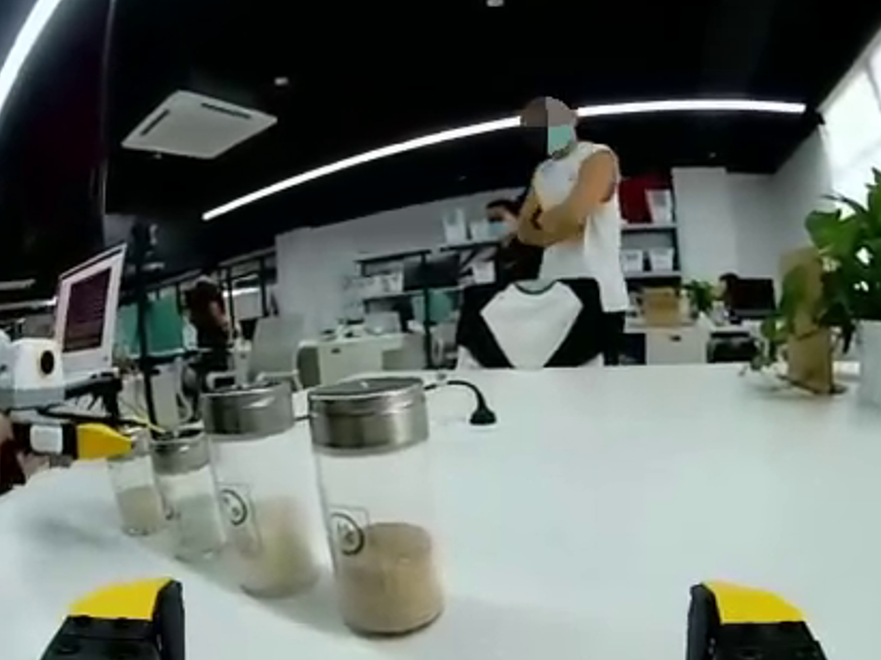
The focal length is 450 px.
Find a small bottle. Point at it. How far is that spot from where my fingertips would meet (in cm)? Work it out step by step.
Where the fingertips would meet: pixel (472, 568), depth ≈ 12.8 cm
Small bottle: pixel (370, 428), depth ≈ 18.8 cm
Forward = object depth - fingertip depth = 18.8 - 12.8 = 6.0 cm
Right of the fingertips ≈ -3.8 cm
Down from the fingertips ≈ -3.7 cm
Total distance = √(forward² + right² + down²) = √(6.0² + (-3.8)² + (-3.7)²) = 8.0 cm
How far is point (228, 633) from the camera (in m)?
0.199
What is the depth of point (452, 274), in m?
4.200
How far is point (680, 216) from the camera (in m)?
4.354
